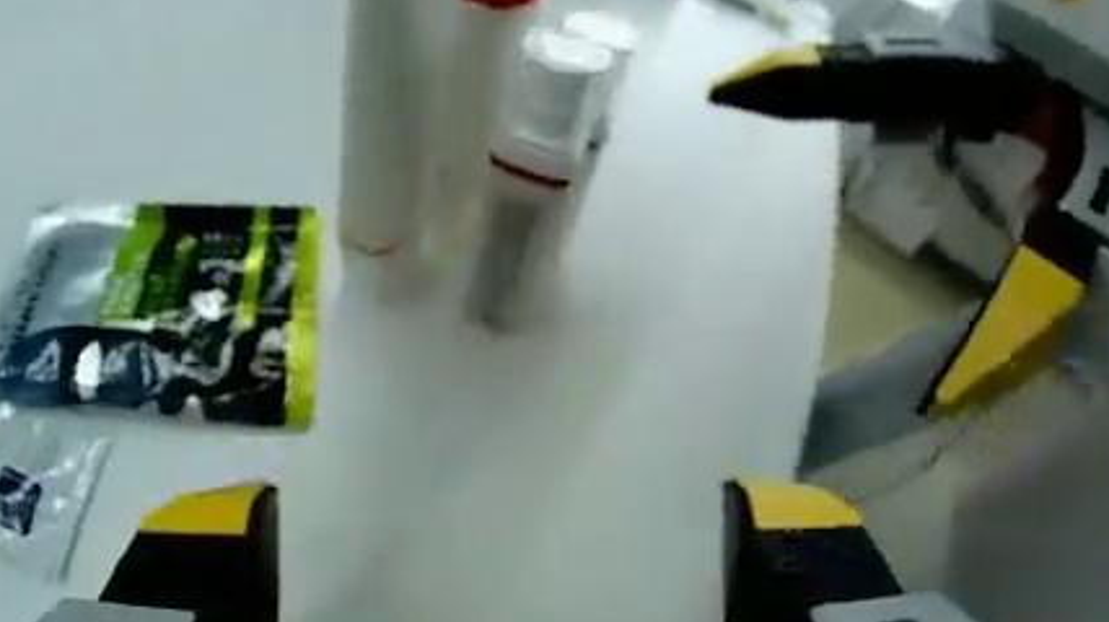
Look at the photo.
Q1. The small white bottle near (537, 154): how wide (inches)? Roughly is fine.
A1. The small white bottle near (537, 154): about 1 inch.

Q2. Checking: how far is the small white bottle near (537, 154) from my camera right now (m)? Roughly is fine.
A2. Its depth is about 0.17 meters.

